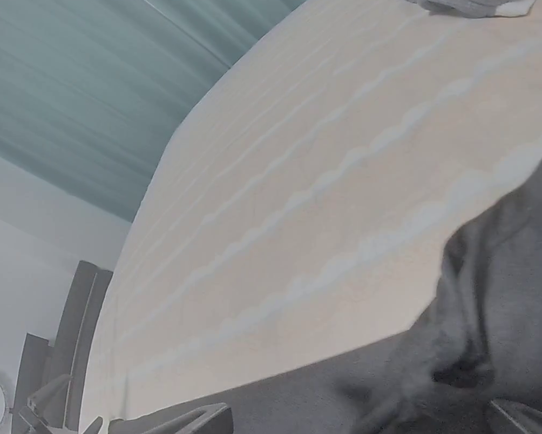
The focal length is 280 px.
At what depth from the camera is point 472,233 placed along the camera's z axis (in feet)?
0.32

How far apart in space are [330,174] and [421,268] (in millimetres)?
111

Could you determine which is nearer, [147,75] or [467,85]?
[467,85]

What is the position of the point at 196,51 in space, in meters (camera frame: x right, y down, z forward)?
(-0.401, -0.820, 1.360)

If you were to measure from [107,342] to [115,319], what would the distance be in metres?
0.06

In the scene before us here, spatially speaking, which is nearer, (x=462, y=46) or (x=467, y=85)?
(x=467, y=85)

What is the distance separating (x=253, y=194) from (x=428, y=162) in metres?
0.18

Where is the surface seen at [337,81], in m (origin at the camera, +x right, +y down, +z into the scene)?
(0.064, -0.145, 0.284)

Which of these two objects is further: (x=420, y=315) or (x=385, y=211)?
(x=385, y=211)

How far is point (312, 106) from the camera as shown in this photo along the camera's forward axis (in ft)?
0.97

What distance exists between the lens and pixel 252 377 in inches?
6.53

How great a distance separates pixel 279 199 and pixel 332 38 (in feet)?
0.97

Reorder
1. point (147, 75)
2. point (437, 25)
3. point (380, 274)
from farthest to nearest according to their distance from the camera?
1. point (147, 75)
2. point (437, 25)
3. point (380, 274)

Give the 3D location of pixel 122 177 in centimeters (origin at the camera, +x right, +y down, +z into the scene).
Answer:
(-107.9, -30.8, 202.8)

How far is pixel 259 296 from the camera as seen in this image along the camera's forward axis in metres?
0.20

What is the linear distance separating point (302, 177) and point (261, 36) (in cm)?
134.9

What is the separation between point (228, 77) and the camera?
978mm

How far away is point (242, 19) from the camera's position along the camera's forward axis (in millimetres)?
1235

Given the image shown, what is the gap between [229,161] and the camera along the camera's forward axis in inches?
16.17

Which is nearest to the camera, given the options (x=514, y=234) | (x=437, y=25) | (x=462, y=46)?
(x=514, y=234)

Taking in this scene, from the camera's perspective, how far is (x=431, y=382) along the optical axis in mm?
77

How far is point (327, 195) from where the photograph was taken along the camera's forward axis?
7.73 inches

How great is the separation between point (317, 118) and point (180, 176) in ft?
1.45
